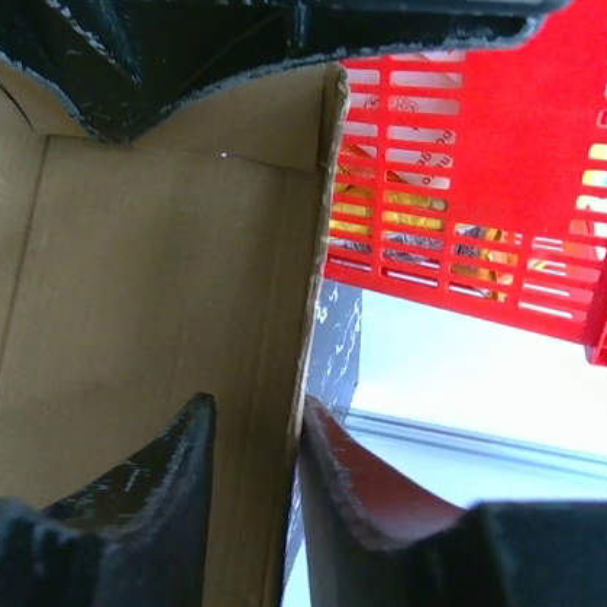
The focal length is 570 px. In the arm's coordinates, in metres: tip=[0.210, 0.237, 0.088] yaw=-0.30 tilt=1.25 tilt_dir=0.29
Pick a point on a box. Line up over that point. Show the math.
Box: pixel (18, 296)
Where the gripper would land: (246, 411)
Gap right in the image ≈ -0.002 m
Gap up in the image ≈ 0.026 m
Image right, in the arm's axes = (cos(yaw), sin(yaw)) = (cos(-0.30), sin(-0.30)) = (0.955, -0.296)
Image up, in the arm's axes = (-sin(yaw), cos(yaw)) = (0.296, 0.955)
Move = gap right · image right + gap up · image up = -0.002 · (0.955, -0.296) + 0.026 · (0.296, 0.955) = (0.006, 0.025) m
Target = tip + move = (0.210, 0.237) + (0.006, 0.025) = (0.216, 0.262) m
Length of the move = √(0.006² + 0.025²) = 0.026 m
Lined up before the move (within 0.02 m)? 0.026 ≥ 0.02, so no
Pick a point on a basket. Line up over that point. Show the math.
Basket: pixel (520, 187)
Where the gripper would land: (246, 411)
Gap right in the image ≈ 0.267 m
Gap up in the image ≈ 0.045 m
Image right, in the arm's axes = (cos(yaw), sin(yaw)) = (cos(-0.30), sin(-0.30)) = (0.955, -0.296)
Image up, in the arm's axes = (-sin(yaw), cos(yaw)) = (0.296, 0.955)
Move = gap right · image right + gap up · image up = 0.267 · (0.955, -0.296) + 0.045 · (0.296, 0.955) = (0.268, -0.036) m
Target = tip + move = (0.210, 0.237) + (0.268, -0.036) = (0.478, 0.201) m
Length of the move = √(0.268² + (-0.036)²) = 0.270 m
Lined up before the move (within 0.02 m)? 0.270 ≥ 0.02, so no
